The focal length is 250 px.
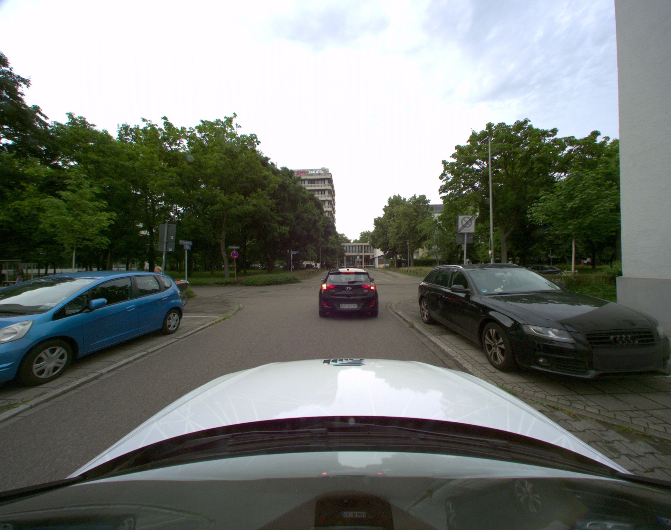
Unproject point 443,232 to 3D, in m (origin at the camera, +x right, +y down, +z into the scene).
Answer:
(10.74, -3.20, 26.11)

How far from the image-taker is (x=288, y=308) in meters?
9.32

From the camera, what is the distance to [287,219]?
2568cm

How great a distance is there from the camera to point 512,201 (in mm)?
20633

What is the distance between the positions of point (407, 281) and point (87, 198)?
70.9 ft

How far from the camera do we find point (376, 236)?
151 ft

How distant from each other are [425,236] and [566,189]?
2521 cm

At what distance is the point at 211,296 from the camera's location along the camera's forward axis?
13.6 meters

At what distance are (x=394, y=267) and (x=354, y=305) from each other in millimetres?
41349

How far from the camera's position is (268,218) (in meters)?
24.2

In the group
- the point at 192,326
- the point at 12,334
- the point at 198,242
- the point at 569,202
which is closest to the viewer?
the point at 12,334

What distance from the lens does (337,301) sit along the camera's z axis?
6.87m

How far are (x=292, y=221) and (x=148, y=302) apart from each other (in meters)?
21.2

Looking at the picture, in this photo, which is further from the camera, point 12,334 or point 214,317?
point 214,317

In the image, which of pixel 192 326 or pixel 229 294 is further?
pixel 229 294

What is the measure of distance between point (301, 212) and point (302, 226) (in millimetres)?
1515

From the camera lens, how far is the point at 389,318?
7.18m

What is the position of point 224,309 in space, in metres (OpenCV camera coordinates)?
(-4.37, 1.73, 9.48)

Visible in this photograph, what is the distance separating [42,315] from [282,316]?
16.0 ft

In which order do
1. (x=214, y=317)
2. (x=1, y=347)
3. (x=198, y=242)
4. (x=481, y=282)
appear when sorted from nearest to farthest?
(x=1, y=347)
(x=481, y=282)
(x=214, y=317)
(x=198, y=242)

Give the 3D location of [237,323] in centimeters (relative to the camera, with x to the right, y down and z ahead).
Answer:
(-293, 168, 715)

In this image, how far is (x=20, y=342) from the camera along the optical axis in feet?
10.7

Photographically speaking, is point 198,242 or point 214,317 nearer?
point 214,317
